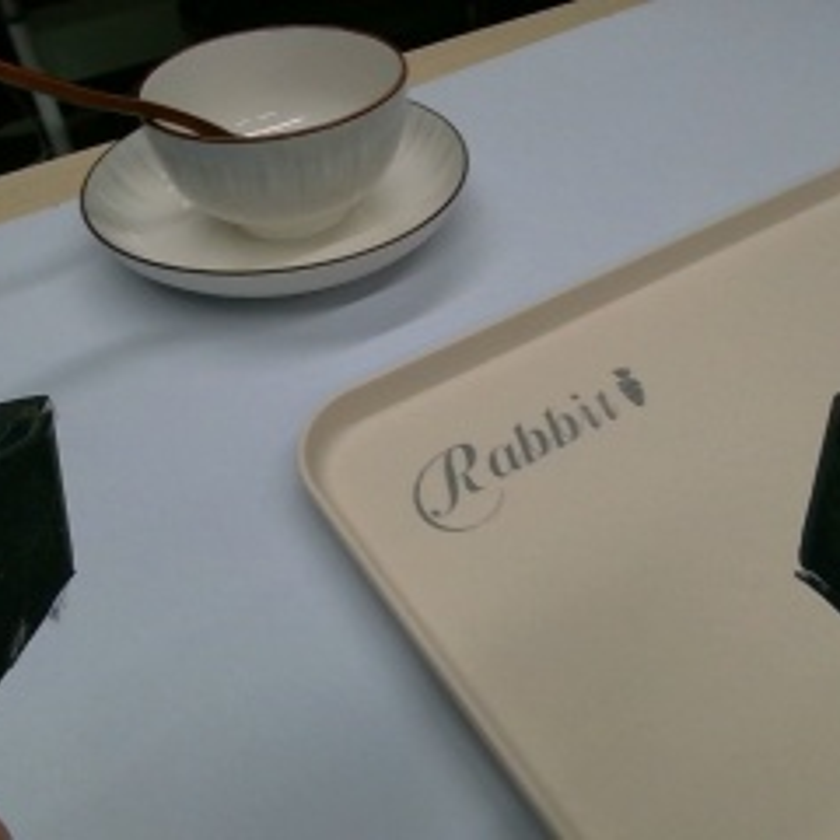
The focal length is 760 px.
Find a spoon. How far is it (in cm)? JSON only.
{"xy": [29, 82], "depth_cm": 26.4}
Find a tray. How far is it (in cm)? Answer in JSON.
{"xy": [558, 477], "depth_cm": 25.3}
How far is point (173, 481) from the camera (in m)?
0.26
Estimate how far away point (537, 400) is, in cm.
27.8
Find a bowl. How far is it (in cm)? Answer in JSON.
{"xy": [295, 85], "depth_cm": 36.6}
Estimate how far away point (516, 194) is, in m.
0.38
